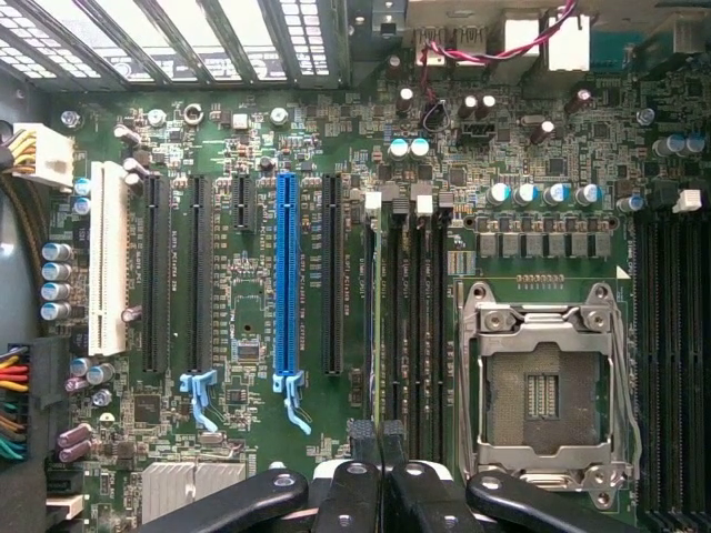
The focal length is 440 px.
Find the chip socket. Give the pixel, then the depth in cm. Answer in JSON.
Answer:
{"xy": [541, 389], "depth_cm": 19.9}

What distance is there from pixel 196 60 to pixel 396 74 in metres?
0.088

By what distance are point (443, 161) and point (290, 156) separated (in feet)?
0.237

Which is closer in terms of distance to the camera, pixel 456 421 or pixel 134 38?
pixel 134 38

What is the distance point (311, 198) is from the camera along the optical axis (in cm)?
20.6

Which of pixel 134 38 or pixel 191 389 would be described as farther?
pixel 191 389

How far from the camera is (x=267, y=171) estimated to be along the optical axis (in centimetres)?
20.6

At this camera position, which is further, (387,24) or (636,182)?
(636,182)

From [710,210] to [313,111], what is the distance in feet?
0.603

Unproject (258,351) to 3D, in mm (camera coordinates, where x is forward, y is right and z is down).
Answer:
(204, -45, 37)

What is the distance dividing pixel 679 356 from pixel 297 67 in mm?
215

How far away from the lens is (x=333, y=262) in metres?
0.200

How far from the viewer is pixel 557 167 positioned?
204 millimetres

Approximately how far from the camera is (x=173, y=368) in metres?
0.205

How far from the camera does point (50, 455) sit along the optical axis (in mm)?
195

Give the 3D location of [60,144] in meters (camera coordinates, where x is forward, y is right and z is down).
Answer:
(0.198, -0.135, -0.058)

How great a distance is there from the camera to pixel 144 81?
201mm

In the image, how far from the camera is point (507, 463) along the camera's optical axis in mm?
195
